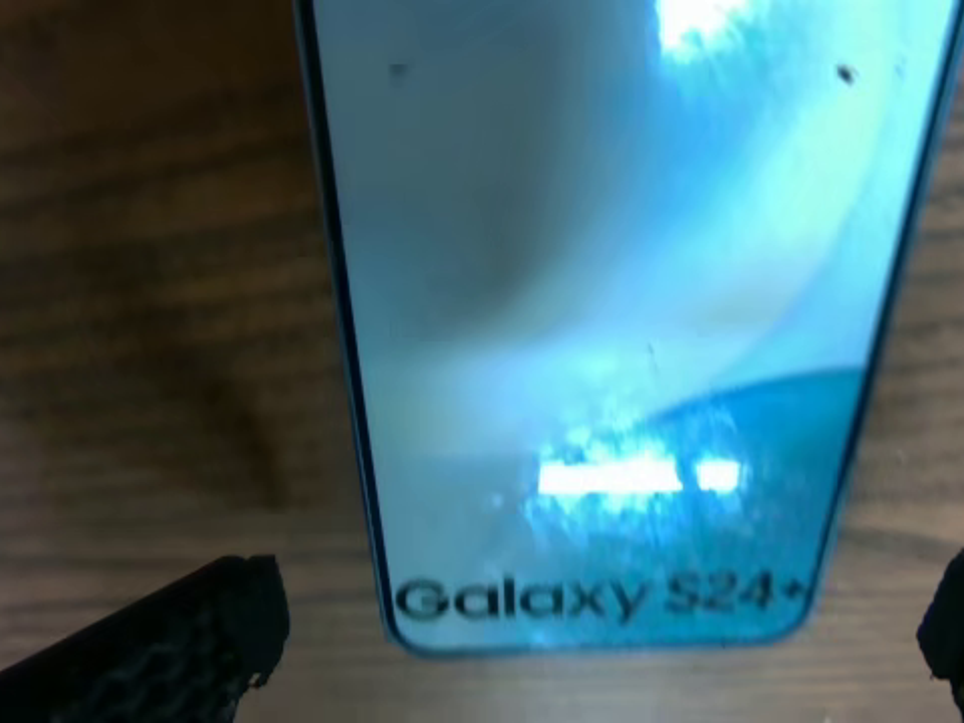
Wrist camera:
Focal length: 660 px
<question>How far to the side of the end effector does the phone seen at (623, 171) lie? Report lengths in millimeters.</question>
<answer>right by 6 millimetres</answer>
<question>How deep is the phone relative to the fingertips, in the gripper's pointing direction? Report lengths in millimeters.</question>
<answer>7 millimetres</answer>
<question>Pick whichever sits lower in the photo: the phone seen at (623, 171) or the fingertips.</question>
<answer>the fingertips</answer>
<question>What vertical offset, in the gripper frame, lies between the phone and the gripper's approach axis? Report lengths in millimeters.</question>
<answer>up by 59 millimetres</answer>
